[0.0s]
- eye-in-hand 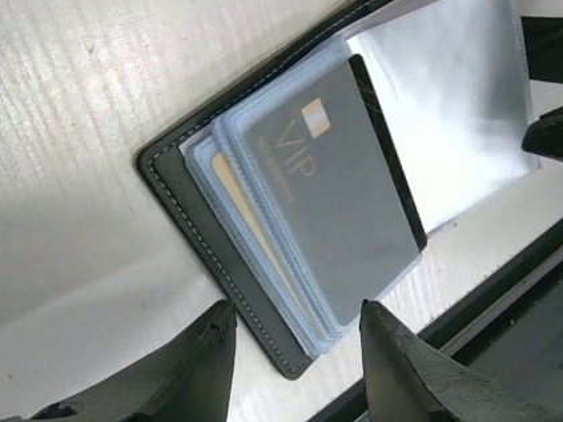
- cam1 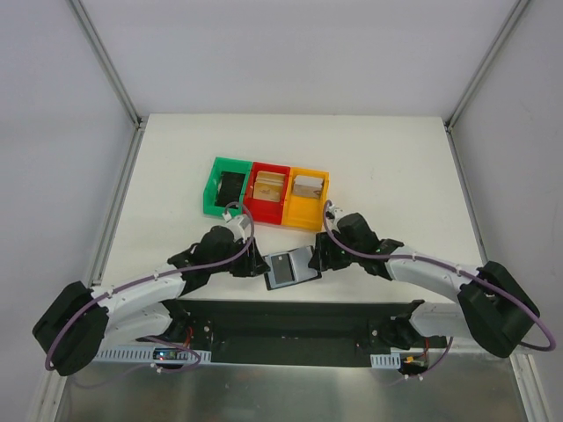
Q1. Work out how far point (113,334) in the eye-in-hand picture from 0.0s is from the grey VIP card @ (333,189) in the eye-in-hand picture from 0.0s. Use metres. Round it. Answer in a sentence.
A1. The actual distance between point (113,334) in the eye-in-hand picture from 0.0s and the grey VIP card @ (333,189) in the eye-in-hand picture from 0.0s is close to 0.09 m.

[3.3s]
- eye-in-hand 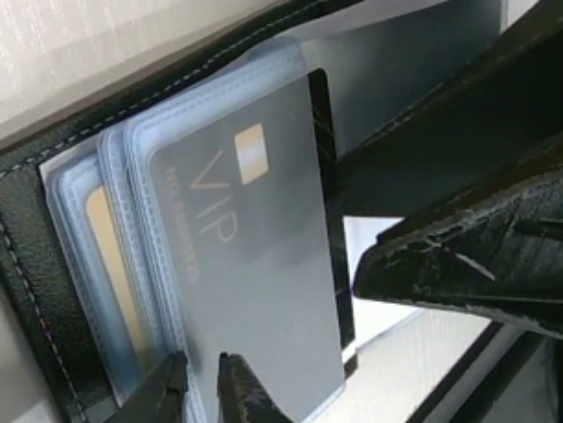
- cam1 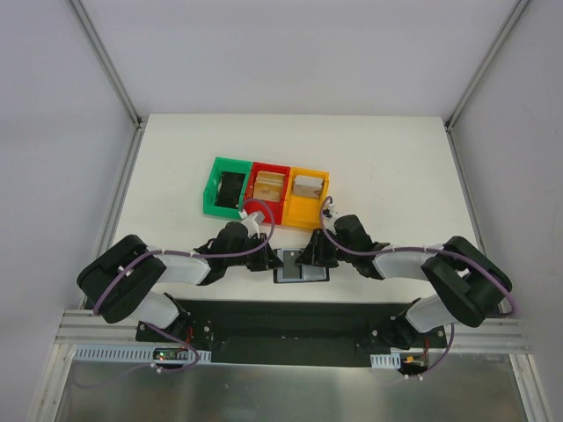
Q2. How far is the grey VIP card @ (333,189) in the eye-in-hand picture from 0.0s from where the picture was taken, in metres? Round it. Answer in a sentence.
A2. The depth of the grey VIP card @ (333,189) in the eye-in-hand picture from 0.0s is 0.18 m.

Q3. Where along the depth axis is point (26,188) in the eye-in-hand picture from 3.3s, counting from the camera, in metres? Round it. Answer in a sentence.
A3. The camera is separated from point (26,188) in the eye-in-hand picture from 3.3s by 0.12 m.

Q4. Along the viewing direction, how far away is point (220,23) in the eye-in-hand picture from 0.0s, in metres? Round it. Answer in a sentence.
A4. Point (220,23) in the eye-in-hand picture from 0.0s has a depth from the camera of 0.16 m.

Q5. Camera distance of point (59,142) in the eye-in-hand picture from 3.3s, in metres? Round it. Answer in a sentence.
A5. From the lens, point (59,142) in the eye-in-hand picture from 3.3s is about 0.12 m away.

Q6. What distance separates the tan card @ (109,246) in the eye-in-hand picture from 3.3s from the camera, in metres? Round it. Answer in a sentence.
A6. The distance between the lens and the tan card @ (109,246) in the eye-in-hand picture from 3.3s is 0.13 m.

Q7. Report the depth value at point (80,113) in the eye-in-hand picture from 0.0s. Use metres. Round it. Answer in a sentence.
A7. Point (80,113) in the eye-in-hand picture from 0.0s appears at a camera distance of 0.14 m.

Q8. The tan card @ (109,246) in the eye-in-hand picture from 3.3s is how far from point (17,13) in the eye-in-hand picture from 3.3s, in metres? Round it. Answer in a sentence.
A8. A straight line from point (17,13) in the eye-in-hand picture from 3.3s to the tan card @ (109,246) in the eye-in-hand picture from 3.3s would be 0.04 m long.

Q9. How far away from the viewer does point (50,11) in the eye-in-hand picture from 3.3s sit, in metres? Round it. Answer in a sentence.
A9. The z-distance from the camera to point (50,11) in the eye-in-hand picture from 3.3s is 0.12 m.

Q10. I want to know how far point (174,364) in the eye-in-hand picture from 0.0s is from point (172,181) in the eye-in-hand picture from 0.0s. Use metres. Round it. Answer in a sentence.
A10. distance from point (174,364) in the eye-in-hand picture from 0.0s to point (172,181) in the eye-in-hand picture from 0.0s is roughly 0.07 m

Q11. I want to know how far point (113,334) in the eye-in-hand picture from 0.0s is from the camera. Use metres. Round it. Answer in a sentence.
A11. The z-distance from the camera to point (113,334) in the eye-in-hand picture from 0.0s is 0.15 m.

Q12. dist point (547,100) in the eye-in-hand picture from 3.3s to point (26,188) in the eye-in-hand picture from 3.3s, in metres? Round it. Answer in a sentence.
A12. distance from point (547,100) in the eye-in-hand picture from 3.3s to point (26,188) in the eye-in-hand picture from 3.3s is roughly 0.12 m

